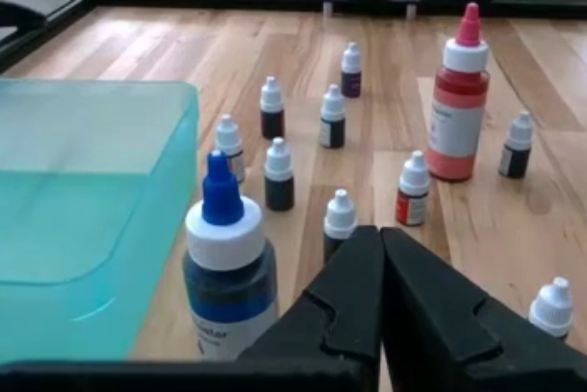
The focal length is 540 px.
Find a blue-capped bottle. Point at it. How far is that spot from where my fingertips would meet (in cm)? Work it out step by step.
Where the fingertips would meet: at (387, 257), depth ≈ 11.0 cm
Blue-capped bottle: at (230, 274), depth ≈ 18.6 cm
Ahead = object depth − fingertip depth = 18.6 − 11.0 = 7.6 cm
Right of the fingertips ≈ -4.7 cm
Down from the fingertips ≈ 1.9 cm
Straight-line distance = √(ahead² + right² + down²) = √(7.6² + (-4.7)² + 1.9²) = 9.1 cm
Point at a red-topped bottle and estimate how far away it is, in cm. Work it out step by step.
Position in the image: (461, 84)
Edges: (448, 181), (472, 4)
Apparent span = √((472 − 448)² + (181 − 4)²) = 179 px
True span ≈ 12.0 cm
Depth = focal length × true span ÷ apparent span = 540 × 12.0 ÷ 179 = 36.2 cm
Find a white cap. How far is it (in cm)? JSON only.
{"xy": [554, 304], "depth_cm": 23.4}
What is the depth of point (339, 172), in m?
0.392
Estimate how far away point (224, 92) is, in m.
0.505
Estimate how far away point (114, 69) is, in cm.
55.1
